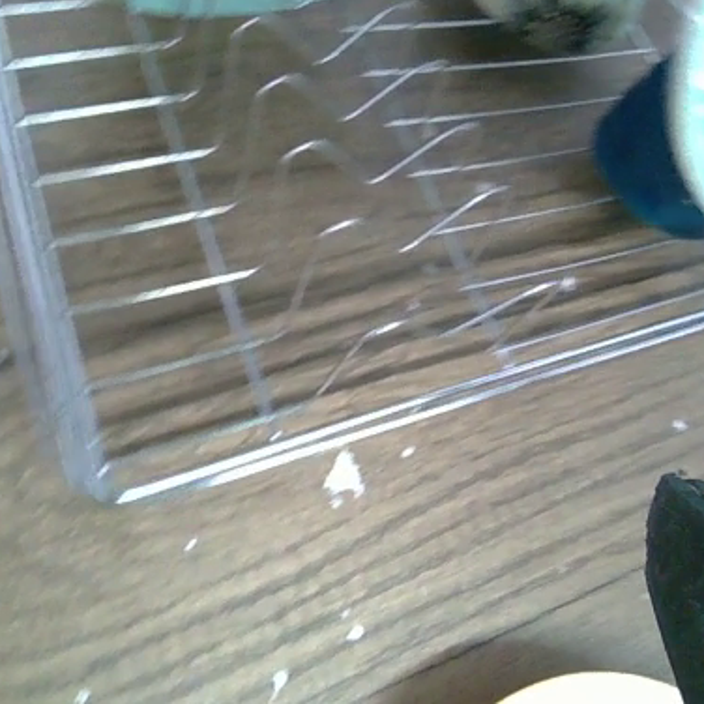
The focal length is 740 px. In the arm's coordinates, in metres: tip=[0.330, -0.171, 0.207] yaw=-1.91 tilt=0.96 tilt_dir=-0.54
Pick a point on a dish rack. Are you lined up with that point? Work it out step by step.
Dish rack: at (296, 234)
Going straight down, the gripper lands at: (159, 611)
Gap right in the picture ≈ 0.050 m
Gap up in the picture ≈ 0.161 m
Picture right, in the arm's axes = (cos(yaw), sin(yaw)) = (cos(-1.91), sin(-1.91)) = (-0.333, -0.943)
Picture up, in the arm's axes = (-sin(yaw), cos(yaw)) = (0.943, -0.333)
Move = gap right × picture right + gap up × picture up = 0.050 × (-0.333, -0.943) + 0.161 × (0.943, -0.333) = (0.135, -0.101) m
New position = tip + move = (0.330, -0.171) + (0.135, -0.101) = (0.465, -0.272) m
Distance to move = √(0.135² + (-0.101)²) = 0.169 m
Lined up (within 0.02 m)? 0.169 ≥ 0.02, so no
